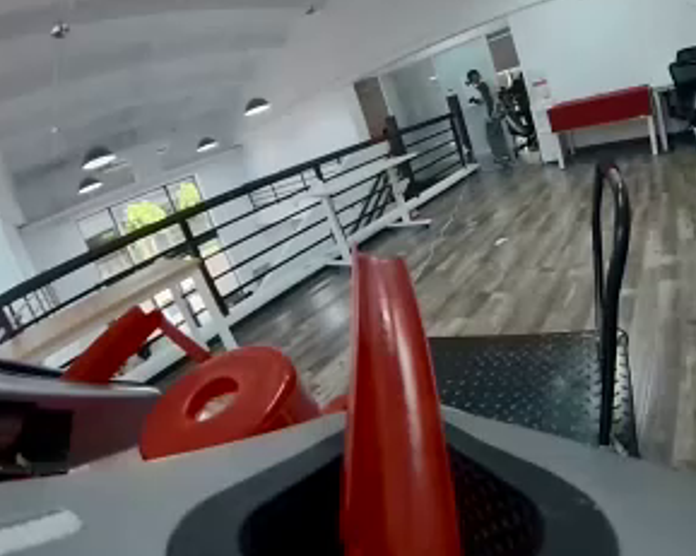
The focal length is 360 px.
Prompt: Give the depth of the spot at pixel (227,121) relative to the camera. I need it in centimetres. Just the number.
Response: 630.8

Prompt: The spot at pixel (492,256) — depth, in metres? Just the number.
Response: 2.301

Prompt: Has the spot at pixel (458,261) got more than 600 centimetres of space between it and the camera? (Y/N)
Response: N

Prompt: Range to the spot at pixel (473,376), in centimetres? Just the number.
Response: 116.7

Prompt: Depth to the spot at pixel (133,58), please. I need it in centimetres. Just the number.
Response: 428.9

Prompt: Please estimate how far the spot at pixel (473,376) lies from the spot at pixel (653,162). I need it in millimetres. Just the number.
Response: 3273

